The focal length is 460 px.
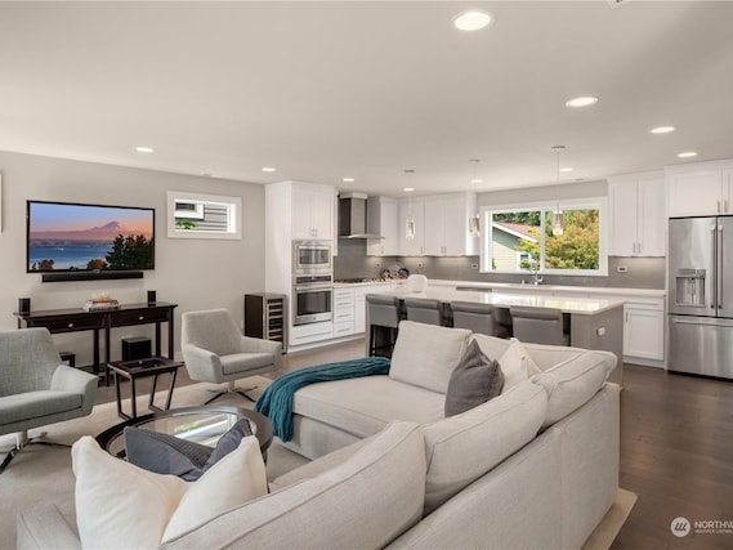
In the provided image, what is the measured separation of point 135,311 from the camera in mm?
5130

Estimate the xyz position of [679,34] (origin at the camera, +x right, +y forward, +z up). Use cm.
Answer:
(156, 234, 120)

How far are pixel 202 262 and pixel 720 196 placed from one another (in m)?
6.44

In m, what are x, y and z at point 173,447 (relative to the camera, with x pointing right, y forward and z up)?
(-0.64, 1.50, -0.57)

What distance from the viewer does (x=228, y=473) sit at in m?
1.03

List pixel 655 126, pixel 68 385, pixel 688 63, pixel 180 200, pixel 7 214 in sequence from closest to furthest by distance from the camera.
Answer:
pixel 688 63, pixel 68 385, pixel 655 126, pixel 7 214, pixel 180 200

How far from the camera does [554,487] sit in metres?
1.81

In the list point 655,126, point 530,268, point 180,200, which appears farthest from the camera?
point 530,268

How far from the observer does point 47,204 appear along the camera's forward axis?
4961 millimetres

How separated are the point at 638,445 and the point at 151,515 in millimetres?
3582

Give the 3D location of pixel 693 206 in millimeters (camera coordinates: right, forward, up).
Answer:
(3864, 5556, 808)

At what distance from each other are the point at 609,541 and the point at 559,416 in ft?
2.69

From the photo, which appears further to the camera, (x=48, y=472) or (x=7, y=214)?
(x=7, y=214)

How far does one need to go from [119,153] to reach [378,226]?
465cm

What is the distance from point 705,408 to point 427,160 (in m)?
3.64

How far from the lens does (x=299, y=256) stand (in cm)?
682

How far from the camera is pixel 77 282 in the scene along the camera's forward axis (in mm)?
5251

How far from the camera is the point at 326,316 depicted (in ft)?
23.7

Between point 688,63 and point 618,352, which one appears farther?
point 618,352

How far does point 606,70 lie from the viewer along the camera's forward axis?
2.77m

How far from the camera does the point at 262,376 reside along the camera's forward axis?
541 centimetres

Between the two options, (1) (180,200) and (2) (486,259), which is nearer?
(1) (180,200)

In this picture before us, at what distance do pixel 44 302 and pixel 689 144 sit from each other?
692 centimetres
